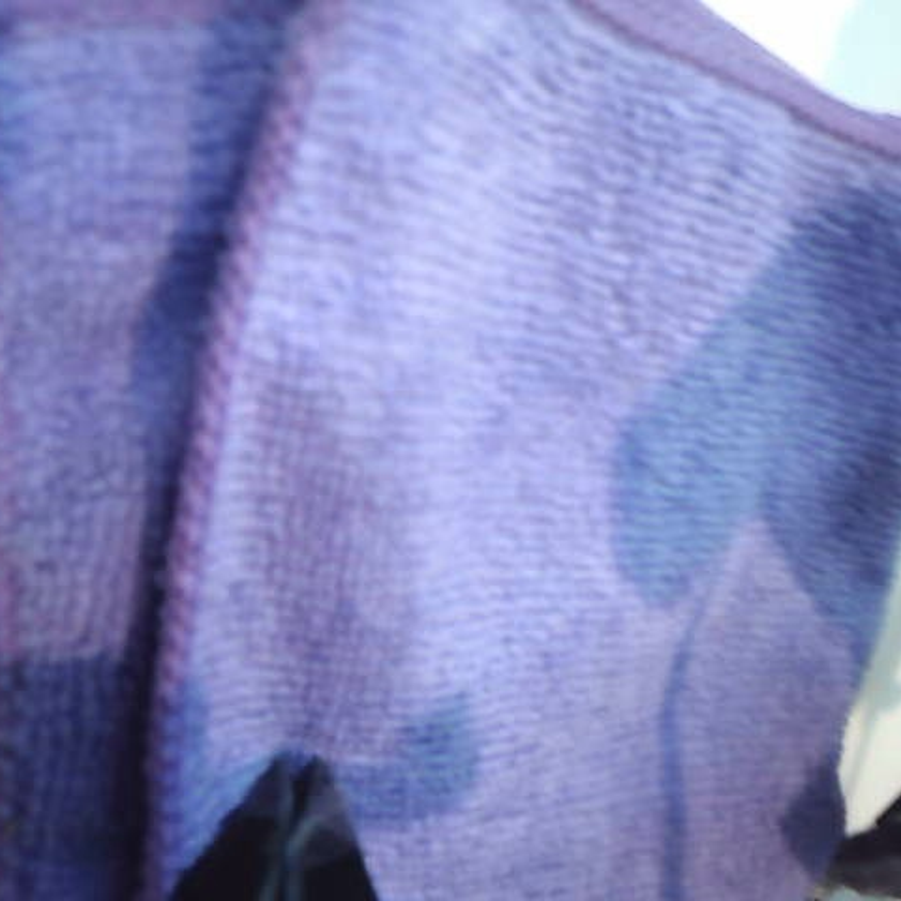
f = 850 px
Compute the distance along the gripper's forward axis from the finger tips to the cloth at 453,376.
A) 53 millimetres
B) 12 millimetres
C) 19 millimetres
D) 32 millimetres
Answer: D) 32 millimetres
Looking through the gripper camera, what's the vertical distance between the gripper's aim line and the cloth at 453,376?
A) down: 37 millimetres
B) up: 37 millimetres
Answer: B) up: 37 millimetres
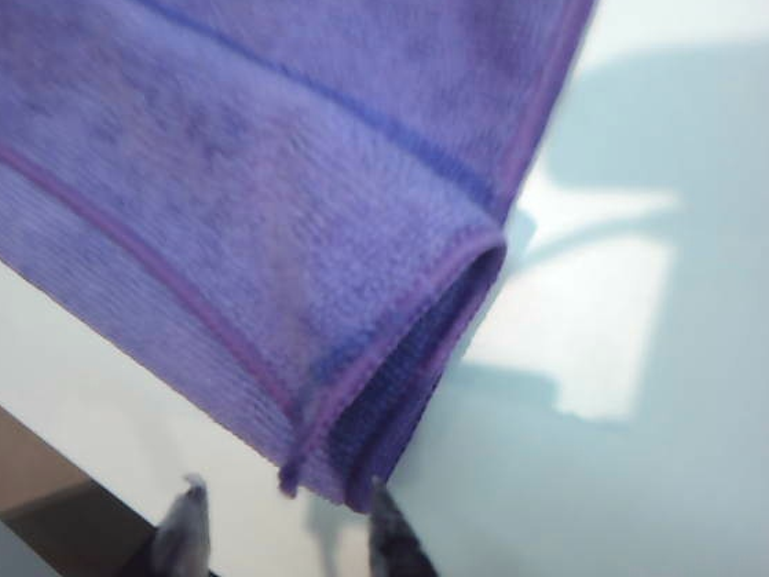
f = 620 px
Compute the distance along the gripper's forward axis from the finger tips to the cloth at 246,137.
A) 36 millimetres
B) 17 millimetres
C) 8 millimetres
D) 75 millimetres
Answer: D) 75 millimetres
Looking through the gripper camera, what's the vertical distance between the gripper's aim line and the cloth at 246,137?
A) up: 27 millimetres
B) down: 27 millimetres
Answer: A) up: 27 millimetres
